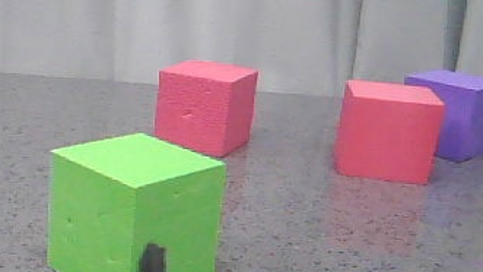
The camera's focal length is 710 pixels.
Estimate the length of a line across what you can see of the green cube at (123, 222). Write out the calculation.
Real span ≈ 8.3 cm
Opposite edges: (49, 218), (219, 229)
Span in pixels = √((219 - 49)² + (229 - 218)²) = 170 px
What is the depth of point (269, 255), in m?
0.391
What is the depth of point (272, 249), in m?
0.399
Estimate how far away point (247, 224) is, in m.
0.431
